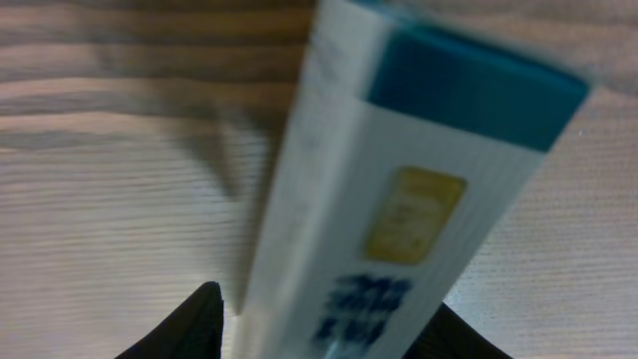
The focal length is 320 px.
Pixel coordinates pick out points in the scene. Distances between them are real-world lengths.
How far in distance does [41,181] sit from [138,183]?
0.036m

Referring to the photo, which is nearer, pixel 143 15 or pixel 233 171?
pixel 143 15

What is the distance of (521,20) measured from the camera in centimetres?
9.9

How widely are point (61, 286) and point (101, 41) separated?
0.389 feet

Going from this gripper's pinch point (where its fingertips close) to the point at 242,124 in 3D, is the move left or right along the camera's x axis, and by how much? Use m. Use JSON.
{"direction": "left", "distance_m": 0.026}

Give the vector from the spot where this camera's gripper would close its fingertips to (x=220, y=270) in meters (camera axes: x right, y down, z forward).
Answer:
(-0.045, 0.008, 0.052)

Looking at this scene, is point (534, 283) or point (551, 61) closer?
point (551, 61)

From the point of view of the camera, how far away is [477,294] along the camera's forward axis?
16.3cm

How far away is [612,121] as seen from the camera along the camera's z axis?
0.118 meters

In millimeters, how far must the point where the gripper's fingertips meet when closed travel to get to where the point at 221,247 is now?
62

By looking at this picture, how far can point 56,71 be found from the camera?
10.1 cm

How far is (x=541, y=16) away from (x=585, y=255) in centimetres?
11.8

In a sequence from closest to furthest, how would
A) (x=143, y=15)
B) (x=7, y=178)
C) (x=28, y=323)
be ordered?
(x=143, y=15), (x=7, y=178), (x=28, y=323)

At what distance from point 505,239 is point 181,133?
143 mm

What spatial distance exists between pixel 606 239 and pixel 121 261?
221 millimetres

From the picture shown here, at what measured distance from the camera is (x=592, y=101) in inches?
4.46

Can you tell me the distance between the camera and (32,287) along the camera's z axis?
0.148 m

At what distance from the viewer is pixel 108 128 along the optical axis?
0.111 m

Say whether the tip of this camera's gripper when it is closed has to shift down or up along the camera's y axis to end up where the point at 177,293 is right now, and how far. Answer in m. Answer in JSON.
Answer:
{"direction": "down", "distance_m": 0.021}

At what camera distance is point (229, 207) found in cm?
13.0

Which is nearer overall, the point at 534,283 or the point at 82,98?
the point at 82,98

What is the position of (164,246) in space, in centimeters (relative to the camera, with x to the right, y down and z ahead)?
(-6.7, 2.9, 13.9)

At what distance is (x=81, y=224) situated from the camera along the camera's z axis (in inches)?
5.17

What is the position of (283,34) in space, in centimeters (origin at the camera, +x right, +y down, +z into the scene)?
(-1.2, -4.4, 9.8)

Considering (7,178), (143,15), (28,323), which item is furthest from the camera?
(28,323)

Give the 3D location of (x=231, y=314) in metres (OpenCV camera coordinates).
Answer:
(-0.023, 0.035, 0.084)

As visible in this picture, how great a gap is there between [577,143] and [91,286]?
217 millimetres
